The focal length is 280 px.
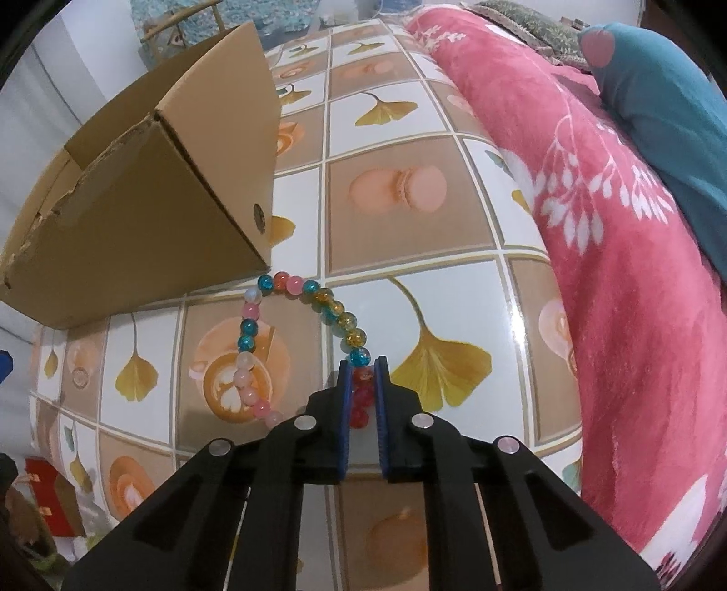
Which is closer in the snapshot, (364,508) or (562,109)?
(364,508)

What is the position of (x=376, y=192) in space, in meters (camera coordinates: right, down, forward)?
(0.010, -0.067, 0.163)

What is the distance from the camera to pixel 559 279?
0.15m

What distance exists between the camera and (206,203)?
99 mm

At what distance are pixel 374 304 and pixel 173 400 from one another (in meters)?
0.14

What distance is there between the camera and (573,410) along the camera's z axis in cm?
10.3

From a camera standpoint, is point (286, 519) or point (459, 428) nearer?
point (286, 519)

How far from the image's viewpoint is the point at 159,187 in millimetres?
82

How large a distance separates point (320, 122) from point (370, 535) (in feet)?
0.97

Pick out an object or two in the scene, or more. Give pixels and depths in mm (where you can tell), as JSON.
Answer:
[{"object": "open cardboard box", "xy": [150, 214], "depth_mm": 92}, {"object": "tiled table", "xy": [409, 255], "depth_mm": 143}, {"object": "pink floral cover", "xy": [614, 255]}]

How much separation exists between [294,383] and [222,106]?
0.481 ft

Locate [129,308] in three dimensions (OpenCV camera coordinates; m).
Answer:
(-0.181, 0.007, 0.163)

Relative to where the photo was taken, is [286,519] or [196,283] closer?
[286,519]

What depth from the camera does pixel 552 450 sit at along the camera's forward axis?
95 millimetres

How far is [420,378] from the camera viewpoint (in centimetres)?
12.1

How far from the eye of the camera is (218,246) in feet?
0.42

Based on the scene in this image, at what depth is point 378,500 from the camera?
0.11 metres

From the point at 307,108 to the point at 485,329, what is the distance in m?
0.26
